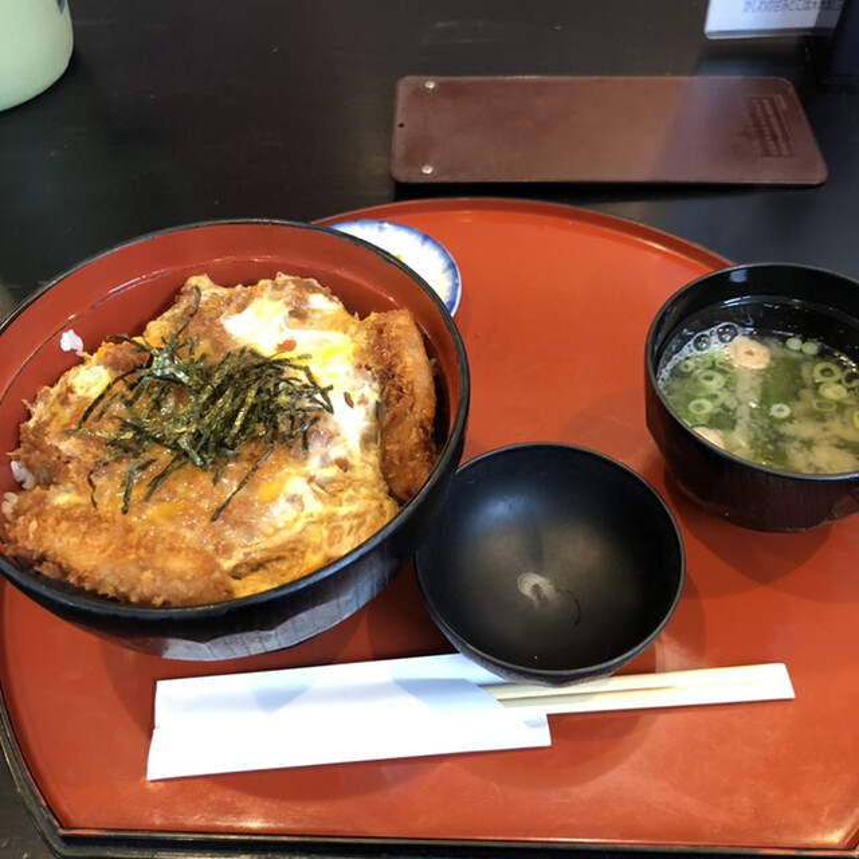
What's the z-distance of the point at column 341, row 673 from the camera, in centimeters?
Roughly 35.9 cm

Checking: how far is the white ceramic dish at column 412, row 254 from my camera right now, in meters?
Roughly 0.473 m

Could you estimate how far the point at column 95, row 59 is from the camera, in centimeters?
Roughly 67.7 cm

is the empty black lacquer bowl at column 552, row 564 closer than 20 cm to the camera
No

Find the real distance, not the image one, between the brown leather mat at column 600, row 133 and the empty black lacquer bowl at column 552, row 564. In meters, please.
Roughly 0.272 m

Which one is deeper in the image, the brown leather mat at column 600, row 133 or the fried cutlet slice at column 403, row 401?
The brown leather mat

